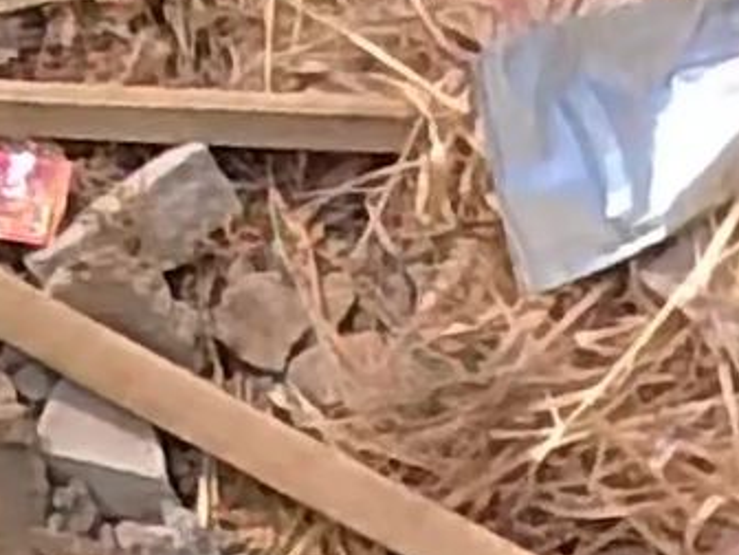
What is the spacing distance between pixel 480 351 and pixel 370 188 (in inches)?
8.44

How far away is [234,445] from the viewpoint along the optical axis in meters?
1.374

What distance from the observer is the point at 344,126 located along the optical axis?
1.532 m

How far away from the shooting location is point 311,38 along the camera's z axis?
1.646 metres

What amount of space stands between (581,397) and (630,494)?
93 mm

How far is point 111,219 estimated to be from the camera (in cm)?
143.1

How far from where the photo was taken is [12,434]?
1.314m

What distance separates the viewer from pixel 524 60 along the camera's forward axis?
1.374 meters

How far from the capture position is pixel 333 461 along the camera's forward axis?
1.384m

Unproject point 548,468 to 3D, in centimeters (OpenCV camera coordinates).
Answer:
(14.7, 16.1, 137.8)

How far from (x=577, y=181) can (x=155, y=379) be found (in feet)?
1.305

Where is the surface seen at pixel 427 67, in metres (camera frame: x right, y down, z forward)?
(0.055, -0.212, 1.636)

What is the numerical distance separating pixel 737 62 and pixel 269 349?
1.615 ft

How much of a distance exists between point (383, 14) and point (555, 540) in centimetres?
59.8

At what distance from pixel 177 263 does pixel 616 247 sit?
38.8cm

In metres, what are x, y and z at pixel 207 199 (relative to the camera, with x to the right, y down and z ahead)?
(-0.153, -0.074, 1.486)

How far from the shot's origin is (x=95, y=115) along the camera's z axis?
150.7cm

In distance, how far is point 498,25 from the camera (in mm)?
1609
